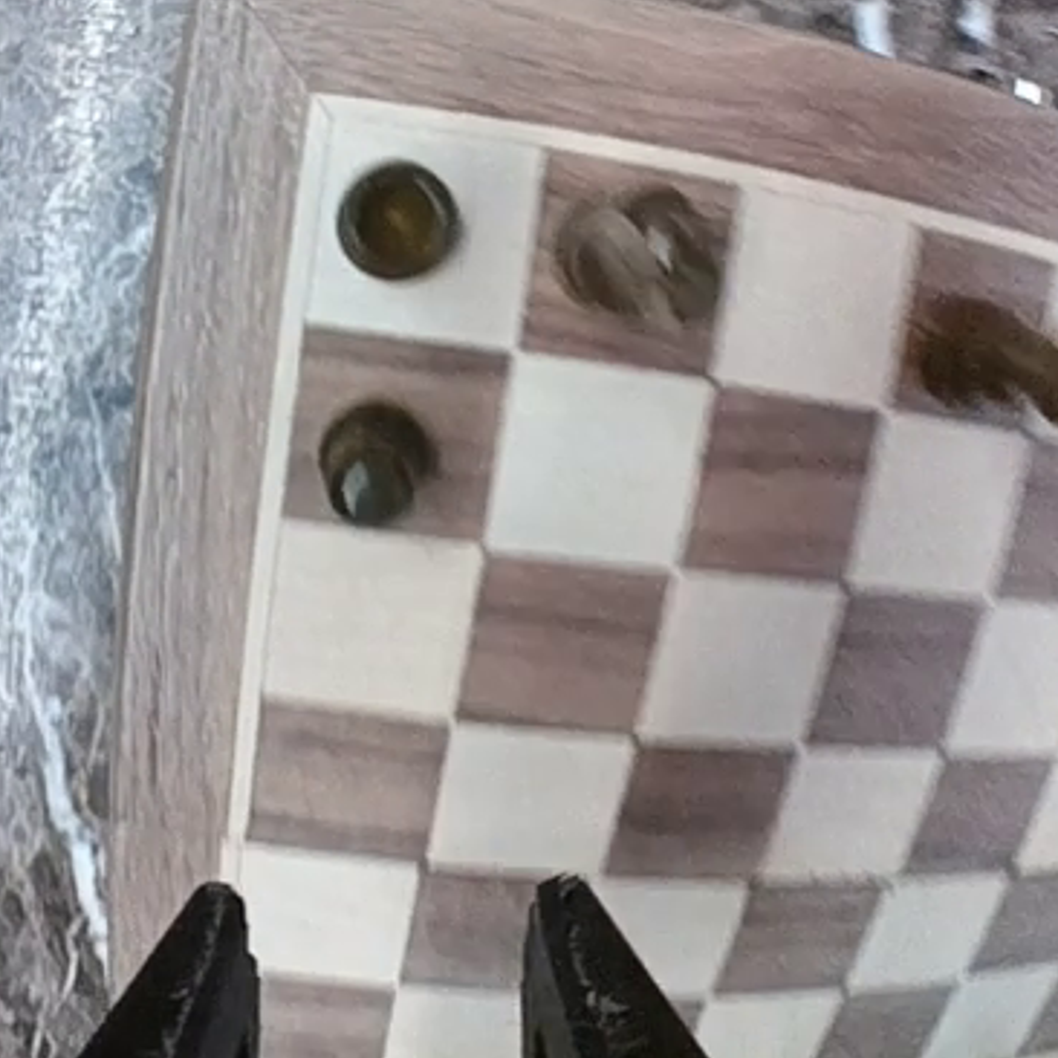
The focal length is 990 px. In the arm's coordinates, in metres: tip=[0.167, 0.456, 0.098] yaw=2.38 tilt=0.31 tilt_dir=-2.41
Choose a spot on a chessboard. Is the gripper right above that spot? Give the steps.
Chessboard: at (912, 709)
Spot straight below the gripper: (383, 703)
Offset right in the picture ~ 0.092 m
Offset up in the picture ~ -0.007 m
Picture right, in the arm's axes = (cos(yaw), sin(yaw)) = (cos(2.38), sin(2.38)) = (-0.724, 0.690)
Picture up, in the arm's axes = (-sin(yaw), cos(yaw)) = (-0.690, -0.724)
Move = offset right * picture right + offset up * picture up = 0.092 * (-0.724, 0.690) + (-0.007) * (-0.690, -0.724) = (-0.062, 0.069) m
Target = tip + move = (0.167, 0.456) + (-0.062, 0.069) = (0.105, 0.525) m
Length of the move = sqrt((-0.062)**2 + 0.069**2) = 0.093 m
Lined up (within 0.02 m)? 0.093 >= 0.02, so no
